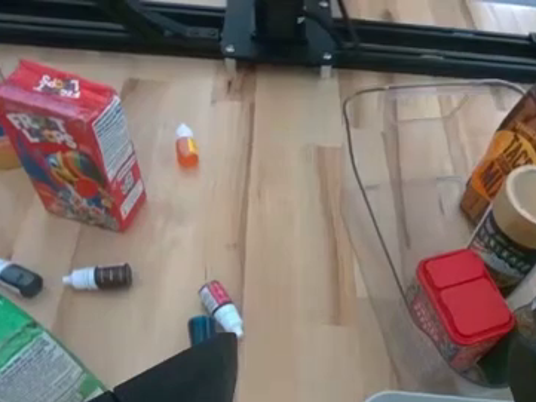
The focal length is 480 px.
Determine whether the red box @ (60, 111) is within 46 cm of the end-effector fingertips. Yes
Determine whether the small orange bottle @ (187, 155) is within 20 cm of the end-effector fingertips. No
Determine whether the red-lidded box @ (462, 312) is within 40 cm of the end-effector fingertips. Yes
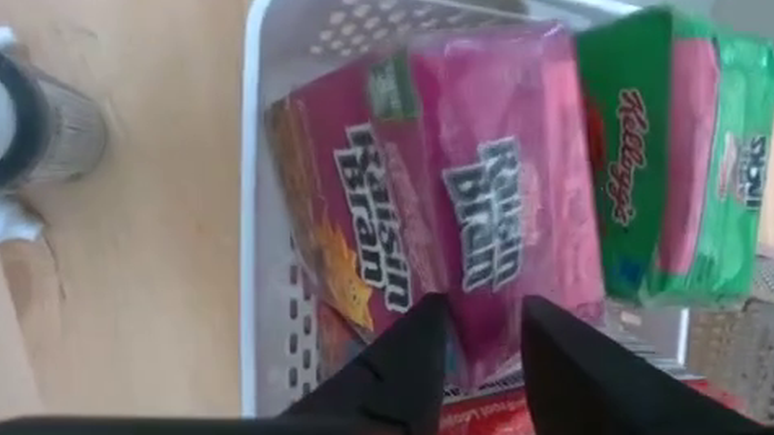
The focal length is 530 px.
Determine whether the small bottle @ (13, 124) is within 5 cm of the end-effector fingertips. No
Determine whether the pink Raisin Bran box @ (430, 144) is within 7 cm of the end-effector fingertips. Yes
